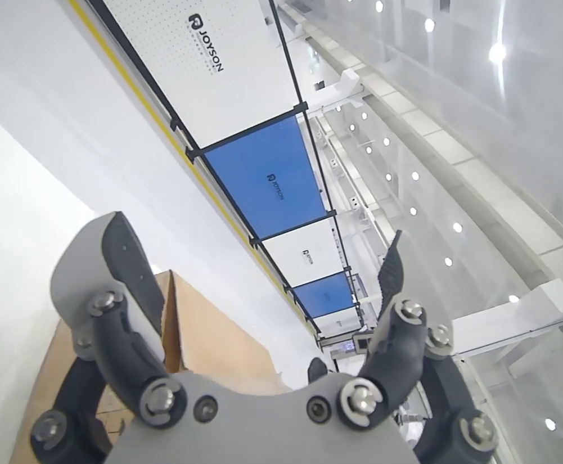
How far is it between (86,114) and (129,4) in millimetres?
940

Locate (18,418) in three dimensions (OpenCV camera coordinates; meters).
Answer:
(-0.264, 0.189, 0.240)

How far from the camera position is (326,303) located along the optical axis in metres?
5.44

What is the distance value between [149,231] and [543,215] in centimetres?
994.9

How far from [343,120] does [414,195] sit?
4.01 meters

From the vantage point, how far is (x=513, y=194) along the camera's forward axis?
794.8 cm

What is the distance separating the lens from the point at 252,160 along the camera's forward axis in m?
2.70

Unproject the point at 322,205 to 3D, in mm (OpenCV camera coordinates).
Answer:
(509, -329, 3371)

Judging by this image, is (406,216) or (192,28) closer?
(192,28)

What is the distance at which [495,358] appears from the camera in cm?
797.3

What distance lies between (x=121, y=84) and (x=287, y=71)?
1.26 m

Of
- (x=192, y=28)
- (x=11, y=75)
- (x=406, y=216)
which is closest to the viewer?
(x=11, y=75)

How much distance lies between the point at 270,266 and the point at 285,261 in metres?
0.30

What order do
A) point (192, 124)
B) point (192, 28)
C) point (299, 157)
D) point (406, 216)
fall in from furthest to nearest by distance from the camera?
point (406, 216)
point (299, 157)
point (192, 124)
point (192, 28)

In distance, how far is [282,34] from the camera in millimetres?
1899

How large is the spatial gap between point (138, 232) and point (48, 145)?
1.973ft

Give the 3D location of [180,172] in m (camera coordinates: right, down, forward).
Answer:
(-0.877, -0.518, 2.255)

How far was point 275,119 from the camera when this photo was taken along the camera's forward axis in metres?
2.41

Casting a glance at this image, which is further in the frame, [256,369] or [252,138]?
[252,138]

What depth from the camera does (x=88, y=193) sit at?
1207 millimetres

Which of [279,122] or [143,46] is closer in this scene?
[143,46]

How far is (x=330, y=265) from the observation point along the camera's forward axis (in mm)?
4409

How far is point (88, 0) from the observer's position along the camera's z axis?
61.96 inches
